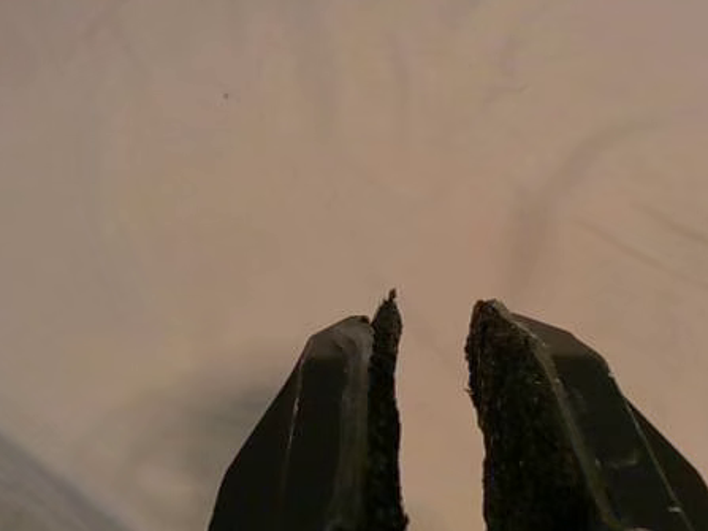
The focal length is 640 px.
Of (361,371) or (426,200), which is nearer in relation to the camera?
(361,371)

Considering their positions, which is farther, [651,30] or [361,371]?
[651,30]

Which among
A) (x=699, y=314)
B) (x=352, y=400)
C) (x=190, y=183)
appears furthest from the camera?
(x=190, y=183)

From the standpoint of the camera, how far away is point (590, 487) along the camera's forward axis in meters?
0.060

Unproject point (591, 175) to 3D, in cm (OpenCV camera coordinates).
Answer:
(13.3, -5.0, 35.3)

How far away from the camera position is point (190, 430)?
0.961ft

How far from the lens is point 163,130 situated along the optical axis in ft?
1.275

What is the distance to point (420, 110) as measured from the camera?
38.4 centimetres

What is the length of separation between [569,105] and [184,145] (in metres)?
0.232

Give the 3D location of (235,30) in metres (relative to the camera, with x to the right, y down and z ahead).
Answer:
(-0.080, -0.158, 0.432)

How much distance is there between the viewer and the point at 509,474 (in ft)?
0.264

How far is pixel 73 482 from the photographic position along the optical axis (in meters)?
0.289

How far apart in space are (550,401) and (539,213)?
0.285 m

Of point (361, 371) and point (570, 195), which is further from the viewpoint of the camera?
point (570, 195)

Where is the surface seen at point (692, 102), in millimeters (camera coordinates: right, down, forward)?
(205, -99, 381)

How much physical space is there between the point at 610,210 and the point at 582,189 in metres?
0.019

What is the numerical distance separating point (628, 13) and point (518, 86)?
10.7 centimetres

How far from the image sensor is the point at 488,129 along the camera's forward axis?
37.5cm

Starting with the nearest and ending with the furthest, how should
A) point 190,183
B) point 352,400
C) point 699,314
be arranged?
point 352,400, point 699,314, point 190,183

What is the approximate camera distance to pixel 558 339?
82mm

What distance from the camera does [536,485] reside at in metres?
0.071

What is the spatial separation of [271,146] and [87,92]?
0.437 ft

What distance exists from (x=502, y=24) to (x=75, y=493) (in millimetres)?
371
